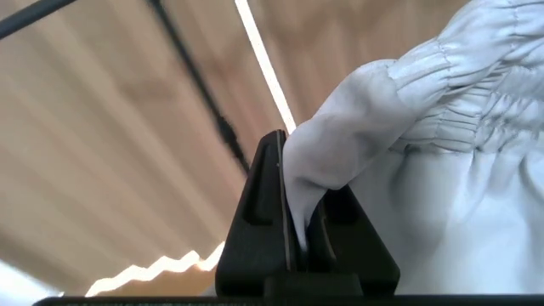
### Please compute the straight-line distance between pixel (121, 157) and pixel (62, 230). Measure in cm.
47.2 cm

### How far does pixel (95, 218) lie from the point of view of this shot? Measure in cm.
102.0 cm

### For pixel (62, 230) and pixel (240, 12), which is farther from the camera?
pixel (62, 230)

### Pixel (113, 231) or pixel (237, 94): which one is farther away from the camera?
pixel (113, 231)

